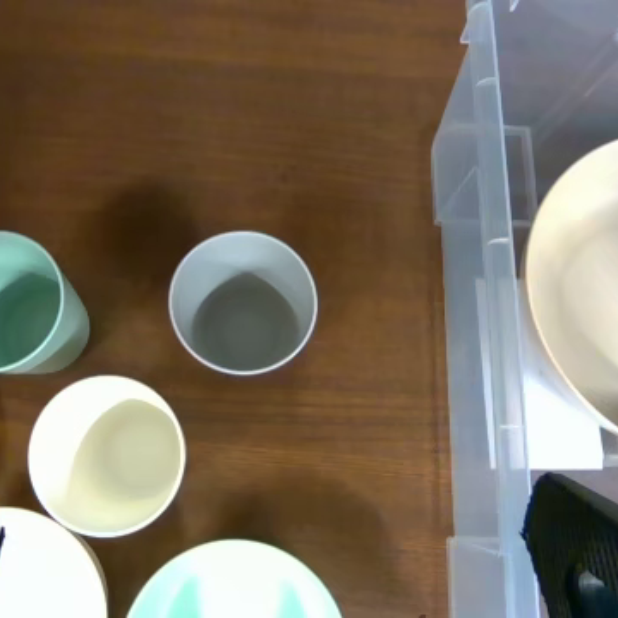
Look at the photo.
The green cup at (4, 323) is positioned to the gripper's left.
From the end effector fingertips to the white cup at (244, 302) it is 0.284 metres.
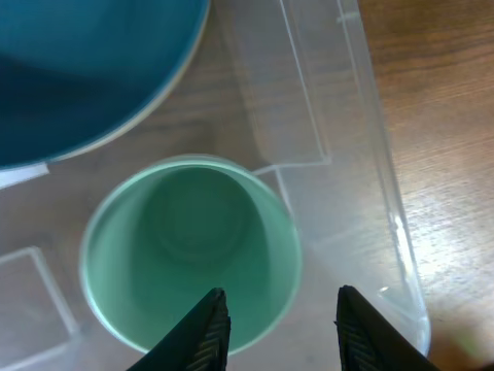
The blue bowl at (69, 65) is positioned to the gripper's left.
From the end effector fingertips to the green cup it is 0.135 metres.
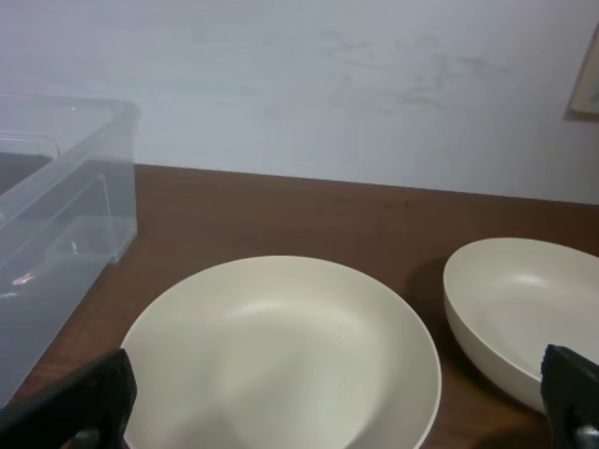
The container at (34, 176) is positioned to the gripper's left.
